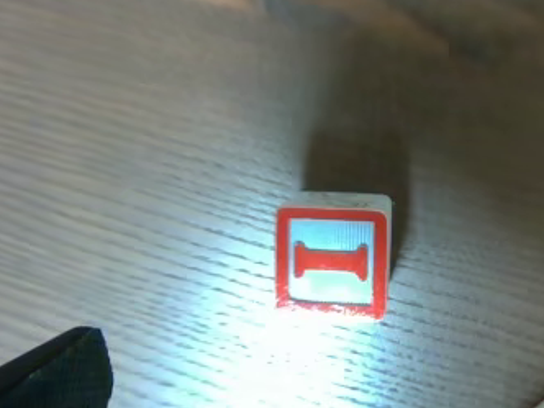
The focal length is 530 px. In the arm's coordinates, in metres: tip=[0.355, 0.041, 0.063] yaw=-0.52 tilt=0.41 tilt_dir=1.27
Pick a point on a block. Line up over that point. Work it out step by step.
Block: pixel (331, 225)
Going straight down, the gripper lands at: (359, 289)
Gap right in the image ≈ -0.007 m
Gap up in the image ≈ 0.017 m
Image right, in the arm's axes = (cos(yaw), sin(yaw)) = (cos(-0.52), sin(-0.52)) = (0.868, -0.497)
Image up, in the arm's axes = (-sin(yaw), cos(yaw)) = (0.497, 0.868)
Move = gap right · image right + gap up · image up = -0.007 · (0.868, -0.497) + 0.017 · (0.497, 0.868) = (0.002, 0.018) m
Target = tip + move = (0.355, 0.041) + (0.002, 0.018) = (0.357, 0.059) m
Distance to move = √(0.002² + 0.018²) = 0.018 m
Already lined up (within 0.02 m)? 0.018 < 0.02, so yes
